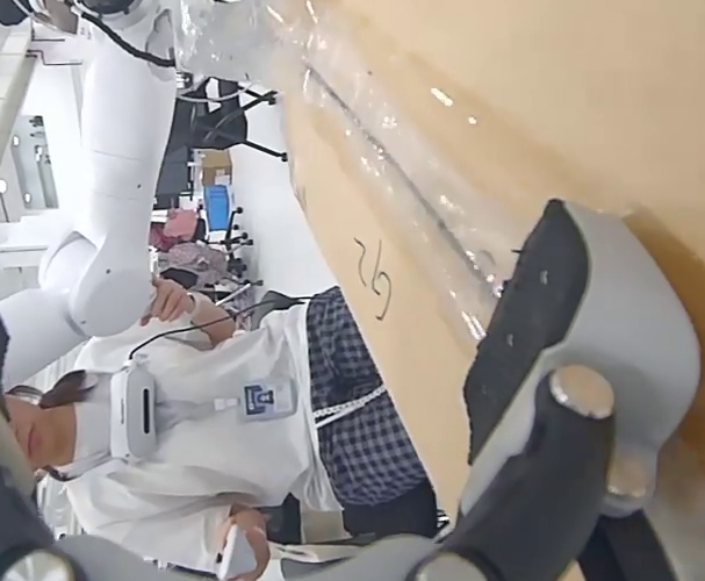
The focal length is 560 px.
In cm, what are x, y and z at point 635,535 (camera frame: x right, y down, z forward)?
(3.9, 3.4, 8.5)

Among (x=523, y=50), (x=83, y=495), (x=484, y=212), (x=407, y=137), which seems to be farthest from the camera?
(x=83, y=495)

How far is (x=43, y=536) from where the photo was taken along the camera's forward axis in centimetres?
6.4

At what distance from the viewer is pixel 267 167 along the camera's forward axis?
351.7 centimetres

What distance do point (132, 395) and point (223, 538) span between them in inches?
13.20

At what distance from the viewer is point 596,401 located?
0.077 m

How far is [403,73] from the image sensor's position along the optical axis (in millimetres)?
180

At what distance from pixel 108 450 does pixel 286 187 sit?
235.8cm

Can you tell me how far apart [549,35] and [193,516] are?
1.117 meters

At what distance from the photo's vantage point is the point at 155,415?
0.987 m

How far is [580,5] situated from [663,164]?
37 mm

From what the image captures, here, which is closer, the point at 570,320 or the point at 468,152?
the point at 570,320

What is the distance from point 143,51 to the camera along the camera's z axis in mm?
477

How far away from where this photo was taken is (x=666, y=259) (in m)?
0.099

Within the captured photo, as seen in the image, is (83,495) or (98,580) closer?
(98,580)

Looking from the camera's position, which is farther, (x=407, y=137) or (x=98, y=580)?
(x=407, y=137)

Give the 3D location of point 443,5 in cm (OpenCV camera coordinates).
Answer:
(2.6, -8.2, 15.4)

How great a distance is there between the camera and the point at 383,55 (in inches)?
7.55

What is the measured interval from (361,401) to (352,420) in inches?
1.34

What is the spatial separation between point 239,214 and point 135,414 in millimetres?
3790

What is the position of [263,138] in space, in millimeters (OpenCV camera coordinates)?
(-596, -958, 3404)

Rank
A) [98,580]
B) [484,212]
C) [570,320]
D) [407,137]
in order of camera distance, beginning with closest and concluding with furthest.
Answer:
1. [98,580]
2. [570,320]
3. [484,212]
4. [407,137]

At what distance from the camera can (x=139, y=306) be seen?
24.09 inches
